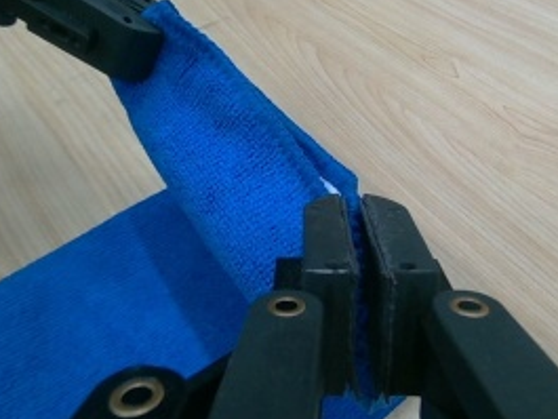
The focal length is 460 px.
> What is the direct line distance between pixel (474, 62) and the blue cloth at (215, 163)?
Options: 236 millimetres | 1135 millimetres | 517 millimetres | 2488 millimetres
236 millimetres
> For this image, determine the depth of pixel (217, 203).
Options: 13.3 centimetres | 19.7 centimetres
13.3 centimetres
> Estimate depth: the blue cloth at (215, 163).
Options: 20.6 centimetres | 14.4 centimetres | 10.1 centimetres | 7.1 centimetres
14.4 centimetres
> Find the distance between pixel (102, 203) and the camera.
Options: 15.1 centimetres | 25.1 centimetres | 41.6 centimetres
25.1 centimetres
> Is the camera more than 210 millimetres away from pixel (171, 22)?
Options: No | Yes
No
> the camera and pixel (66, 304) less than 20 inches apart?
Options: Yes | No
Yes
